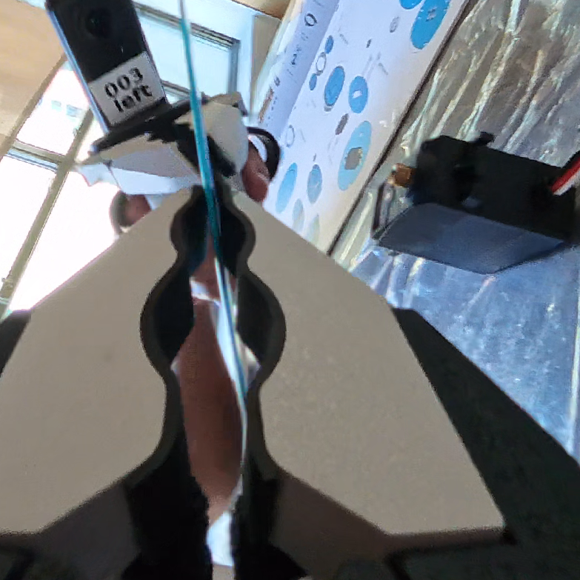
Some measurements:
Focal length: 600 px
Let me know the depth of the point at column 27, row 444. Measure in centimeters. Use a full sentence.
In camera coordinates, the point at column 27, row 444 has a depth of 7.1 cm.
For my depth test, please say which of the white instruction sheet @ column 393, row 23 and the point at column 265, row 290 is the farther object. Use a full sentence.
Between the white instruction sheet @ column 393, row 23 and the point at column 265, row 290, the object deeper in the scene is the white instruction sheet @ column 393, row 23.
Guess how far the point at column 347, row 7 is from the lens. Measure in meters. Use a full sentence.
The point at column 347, row 7 appears at a camera distance of 0.420 m.
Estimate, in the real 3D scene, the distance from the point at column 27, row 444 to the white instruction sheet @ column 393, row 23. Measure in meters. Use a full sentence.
The distance from the point at column 27, row 444 to the white instruction sheet @ column 393, row 23 is 0.330 m.
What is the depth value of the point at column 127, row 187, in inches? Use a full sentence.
From where the picture was taken, the point at column 127, row 187 is about 9.9 in away.
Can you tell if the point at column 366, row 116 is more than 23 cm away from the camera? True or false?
true
